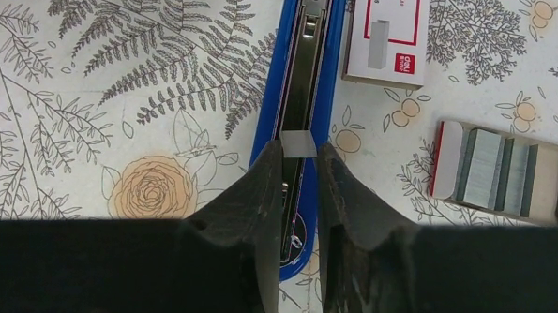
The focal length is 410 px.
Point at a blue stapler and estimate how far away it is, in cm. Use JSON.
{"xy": [303, 70], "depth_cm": 18.2}
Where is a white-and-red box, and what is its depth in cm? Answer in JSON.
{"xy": [385, 55], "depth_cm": 20.1}
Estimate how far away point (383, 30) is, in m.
0.204
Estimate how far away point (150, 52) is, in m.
0.210
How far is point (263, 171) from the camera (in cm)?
11.1
